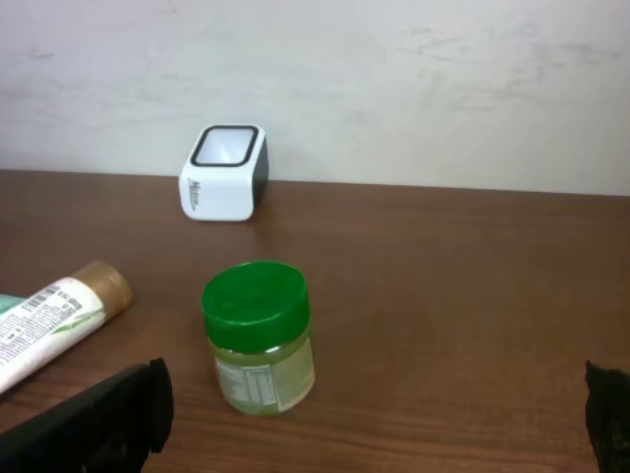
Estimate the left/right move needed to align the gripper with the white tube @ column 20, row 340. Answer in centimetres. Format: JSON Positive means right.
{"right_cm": -24.6}

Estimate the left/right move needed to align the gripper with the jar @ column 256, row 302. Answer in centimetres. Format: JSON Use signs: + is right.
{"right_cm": -6.8}

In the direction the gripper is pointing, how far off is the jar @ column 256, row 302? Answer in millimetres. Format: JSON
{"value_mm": 146}

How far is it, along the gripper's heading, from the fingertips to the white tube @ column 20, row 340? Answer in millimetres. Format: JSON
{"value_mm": 165}

